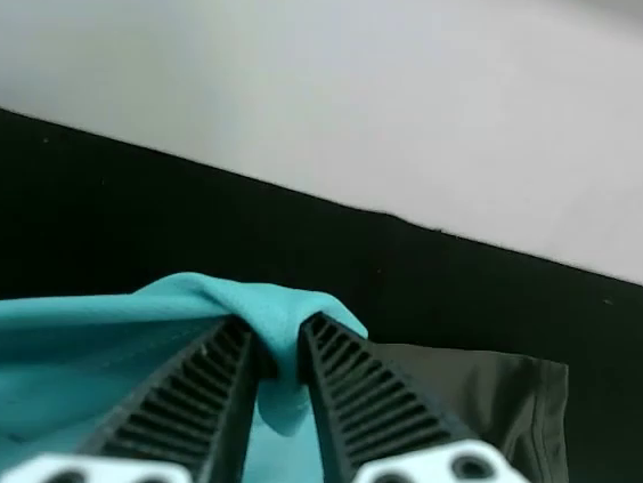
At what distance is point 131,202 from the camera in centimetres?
37.3

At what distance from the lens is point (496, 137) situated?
16.20 inches

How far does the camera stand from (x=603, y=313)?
0.43m

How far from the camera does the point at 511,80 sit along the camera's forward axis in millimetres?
387

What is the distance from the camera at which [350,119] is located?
15.69 inches

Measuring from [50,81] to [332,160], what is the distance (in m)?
0.21

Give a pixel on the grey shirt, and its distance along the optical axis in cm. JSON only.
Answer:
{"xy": [485, 404], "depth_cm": 36.0}

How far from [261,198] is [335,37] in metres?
0.13

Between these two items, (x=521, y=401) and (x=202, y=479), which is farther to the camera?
(x=521, y=401)

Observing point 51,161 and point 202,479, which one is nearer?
point 202,479

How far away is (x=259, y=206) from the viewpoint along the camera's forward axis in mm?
400

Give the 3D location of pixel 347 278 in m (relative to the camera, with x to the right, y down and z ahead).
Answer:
(0.019, 0.028, 0.388)

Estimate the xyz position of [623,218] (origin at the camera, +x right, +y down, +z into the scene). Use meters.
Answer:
(0.268, -0.020, 0.458)

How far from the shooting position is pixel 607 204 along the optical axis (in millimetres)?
450

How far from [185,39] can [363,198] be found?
0.593 feet

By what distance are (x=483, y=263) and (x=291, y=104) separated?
204 millimetres

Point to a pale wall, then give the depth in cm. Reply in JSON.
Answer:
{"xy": [405, 95], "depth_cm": 39.0}

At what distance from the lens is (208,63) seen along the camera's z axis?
370 millimetres

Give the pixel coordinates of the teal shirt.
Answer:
[64,347]

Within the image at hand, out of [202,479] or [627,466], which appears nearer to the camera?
[202,479]
